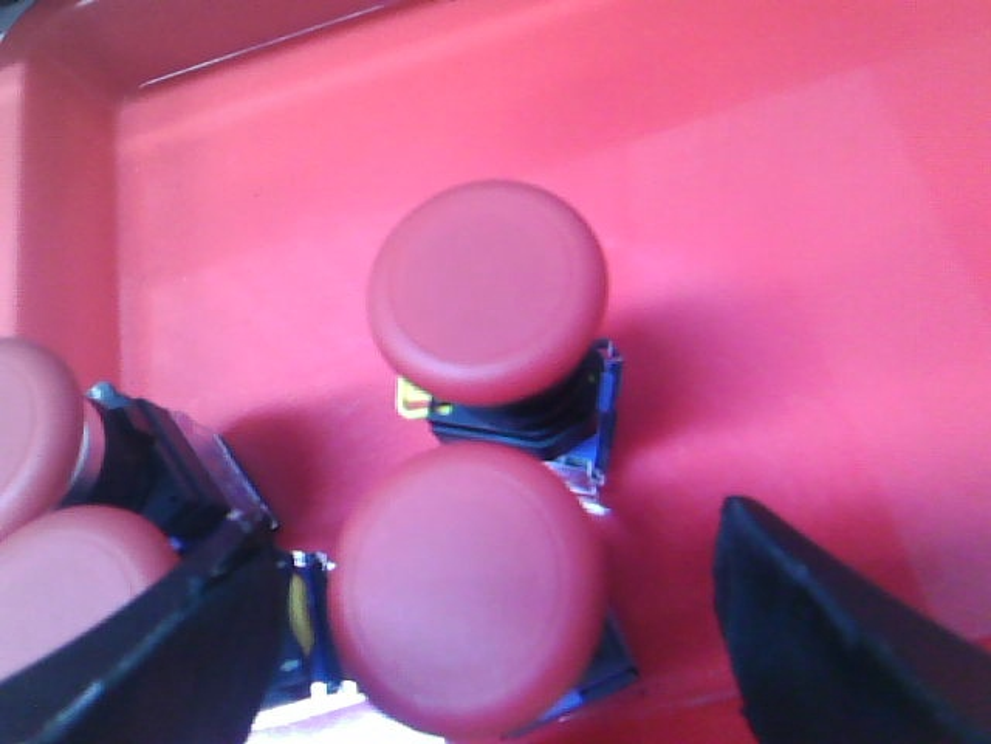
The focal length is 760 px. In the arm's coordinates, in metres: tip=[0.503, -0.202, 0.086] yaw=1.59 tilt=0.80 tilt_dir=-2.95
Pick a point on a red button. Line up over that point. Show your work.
Red button: pixel (486, 287)
Going straight down, the gripper lands at: (509, 563)
Offset right in the picture ~ 0.001 m
Offset up in the picture ~ 0.040 m
Picture right, in the arm's axes = (cos(yaw), sin(yaw)) = (cos(1.59), sin(1.59)) = (-0.019, 1.000)
Picture up, in the arm's axes = (-sin(yaw), cos(yaw)) = (-1.000, -0.019)
Move = offset right * picture right + offset up * picture up = 0.001 * (-0.019, 1.000) + 0.040 * (-1.000, -0.019) = (-0.040, 0.000) m
New position = tip + move = (0.503, -0.202) + (-0.040, 0.000) = (0.463, -0.202) m
Length of the move = sqrt((-0.040)**2 + 0.000**2) = 0.040 m
Lined up before moving (within 0.02 m)? 0.040 >= 0.02, so no
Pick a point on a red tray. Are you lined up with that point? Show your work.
Red tray: pixel (776, 163)
Going straight down, the gripper lands at: (509, 563)
Offset right in the picture ~ 0.064 m
Offset up in the picture ~ 0.110 m
Picture right, in the arm's axes = (cos(yaw), sin(yaw)) = (cos(1.59), sin(1.59)) = (-0.019, 1.000)
Picture up, in the arm's axes = (-sin(yaw), cos(yaw)) = (-1.000, -0.019)
Move = offset right * picture right + offset up * picture up = 0.064 * (-0.019, 1.000) + 0.110 * (-1.000, -0.019) = (-0.111, 0.062) m
New position = tip + move = (0.503, -0.202) + (-0.111, 0.062) = (0.392, -0.140) m
Length of the move = sqrt((-0.111)**2 + 0.062**2) = 0.127 m
Lined up (within 0.02 m)? 0.127 >= 0.02, so no
